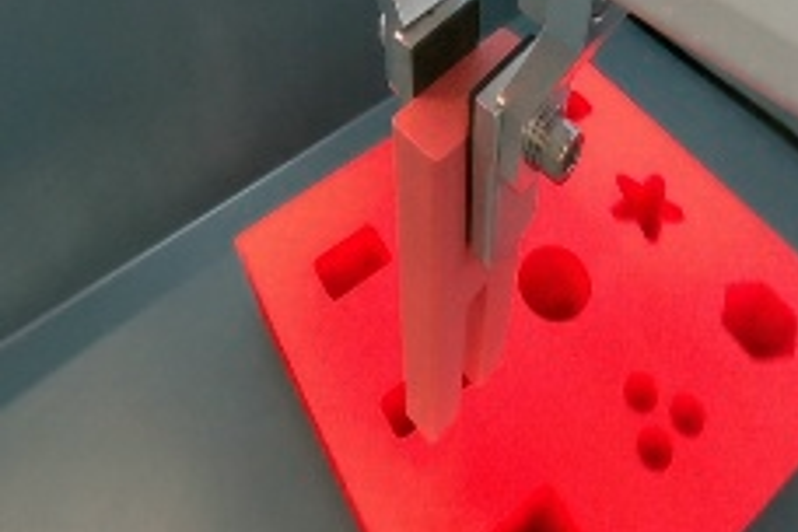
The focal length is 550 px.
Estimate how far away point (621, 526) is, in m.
0.211
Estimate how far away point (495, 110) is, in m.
0.111
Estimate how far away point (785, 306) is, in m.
0.256
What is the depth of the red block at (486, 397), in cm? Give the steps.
Actual size ≈ 22.6 cm
Opposite edges: (364, 529), (701, 168)
Size in the image = √((701 − 364)² + (529 − 168)²) = 494 px
Depth = focal length × actual size / size in the image = 550 × 22.6 / 494 = 25.2 cm
